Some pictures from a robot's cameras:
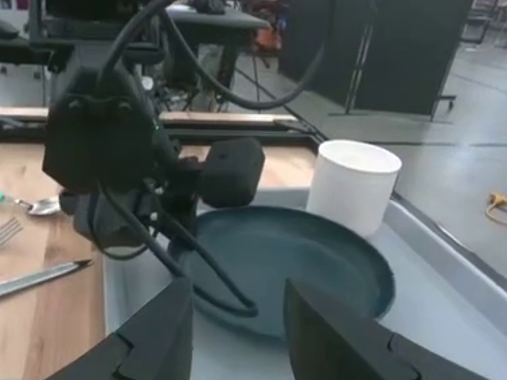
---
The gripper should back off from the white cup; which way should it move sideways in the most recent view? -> left
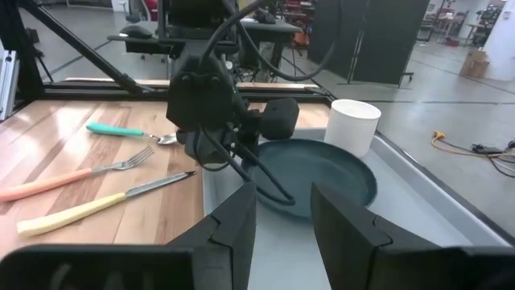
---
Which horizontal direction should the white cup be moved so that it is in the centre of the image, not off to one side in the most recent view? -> left
